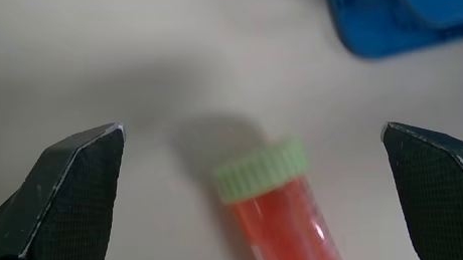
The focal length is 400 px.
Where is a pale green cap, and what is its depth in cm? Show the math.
Pixel: (264, 171)
Opposite edges: (218, 190), (304, 154)
Size in pixels = sqrt((304 - 218)^2 + (190 - 154)^2) = 93 px
Physical size ≈ 3.3 cm
Depth = focal length * physical size / size in pixels = 400 * 3.3 / 93 = 14.2 cm
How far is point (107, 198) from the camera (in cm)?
8.7
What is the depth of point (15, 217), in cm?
6.1
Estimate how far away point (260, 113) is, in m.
0.165
